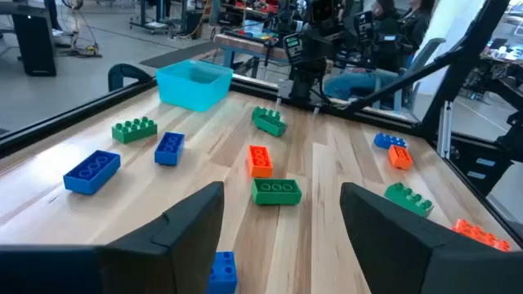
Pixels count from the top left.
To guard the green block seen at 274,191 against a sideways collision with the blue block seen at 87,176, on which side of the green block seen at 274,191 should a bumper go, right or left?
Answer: left
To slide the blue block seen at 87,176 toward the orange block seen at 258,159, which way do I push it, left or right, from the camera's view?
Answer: right
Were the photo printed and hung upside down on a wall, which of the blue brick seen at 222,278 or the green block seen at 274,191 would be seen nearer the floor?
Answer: the green block
